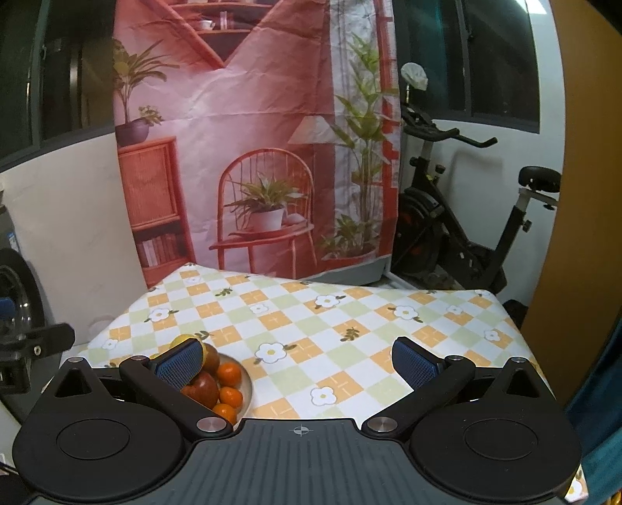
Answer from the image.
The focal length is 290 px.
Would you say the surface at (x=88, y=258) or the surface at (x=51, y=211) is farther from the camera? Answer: The surface at (x=88, y=258)
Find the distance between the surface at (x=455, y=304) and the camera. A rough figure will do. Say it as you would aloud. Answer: Sixty-one centimetres
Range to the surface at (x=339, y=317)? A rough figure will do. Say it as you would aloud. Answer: Sixty centimetres
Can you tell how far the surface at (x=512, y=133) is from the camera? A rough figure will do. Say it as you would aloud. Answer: One hundred one centimetres
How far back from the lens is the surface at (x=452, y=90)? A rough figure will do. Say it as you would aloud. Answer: One hundred thirty-five centimetres
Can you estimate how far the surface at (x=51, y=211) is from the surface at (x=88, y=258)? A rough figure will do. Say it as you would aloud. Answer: Thirty centimetres
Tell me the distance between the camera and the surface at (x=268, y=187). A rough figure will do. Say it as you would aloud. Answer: One hundred nine centimetres
